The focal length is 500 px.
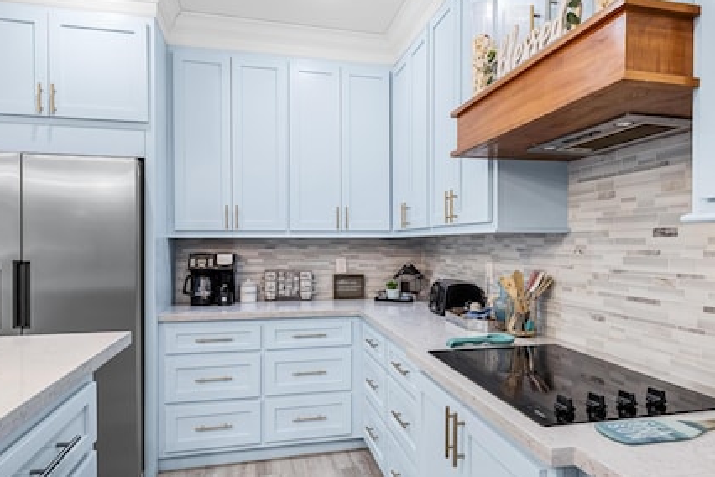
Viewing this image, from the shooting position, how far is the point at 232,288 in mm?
3346

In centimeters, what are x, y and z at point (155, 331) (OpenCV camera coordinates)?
(-110, 51, 276)

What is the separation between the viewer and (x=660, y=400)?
1.14 m

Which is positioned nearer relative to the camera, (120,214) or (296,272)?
(120,214)

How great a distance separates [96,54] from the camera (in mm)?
2742

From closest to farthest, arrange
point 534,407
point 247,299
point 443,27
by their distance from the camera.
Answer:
point 534,407, point 443,27, point 247,299

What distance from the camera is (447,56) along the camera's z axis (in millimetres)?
2360

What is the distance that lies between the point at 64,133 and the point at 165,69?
0.69 metres

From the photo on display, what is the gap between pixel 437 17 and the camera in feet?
8.20

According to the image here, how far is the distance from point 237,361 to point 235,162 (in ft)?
4.03

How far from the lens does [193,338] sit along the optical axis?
2.85 meters

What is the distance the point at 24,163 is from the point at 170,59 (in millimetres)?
1070

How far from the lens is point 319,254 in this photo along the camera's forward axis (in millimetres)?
3590

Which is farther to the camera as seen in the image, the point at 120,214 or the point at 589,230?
the point at 120,214

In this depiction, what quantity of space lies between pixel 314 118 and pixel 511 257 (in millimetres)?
1616

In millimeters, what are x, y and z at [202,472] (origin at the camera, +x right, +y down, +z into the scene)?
(-874, 1329, 2813)

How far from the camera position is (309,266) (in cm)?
357

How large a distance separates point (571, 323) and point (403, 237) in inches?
62.4

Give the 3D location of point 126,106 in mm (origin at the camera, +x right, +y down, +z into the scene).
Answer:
(-1241, -707, 2770)

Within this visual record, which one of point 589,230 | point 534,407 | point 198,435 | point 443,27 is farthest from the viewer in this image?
point 198,435

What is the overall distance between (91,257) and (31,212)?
0.34 meters

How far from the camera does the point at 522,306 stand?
6.85 ft

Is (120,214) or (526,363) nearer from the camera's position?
(526,363)
